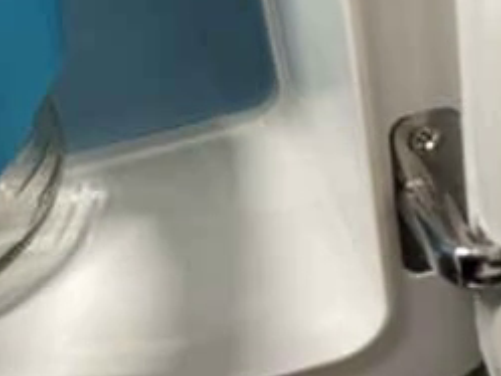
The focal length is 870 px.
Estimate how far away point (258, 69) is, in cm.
23.4
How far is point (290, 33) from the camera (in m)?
0.195
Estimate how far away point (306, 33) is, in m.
0.174
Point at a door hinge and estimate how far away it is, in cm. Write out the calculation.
Position in the image: (455, 248)
Edge pixels: (408, 118), (481, 288)
Apparent size = √((481 - 408)² + (288 - 118)²) = 185 px
True size ≈ 2.9 cm
Distance from the camera = focal length × true size / apparent size = 870 × 2.9 / 185 = 13.6 cm
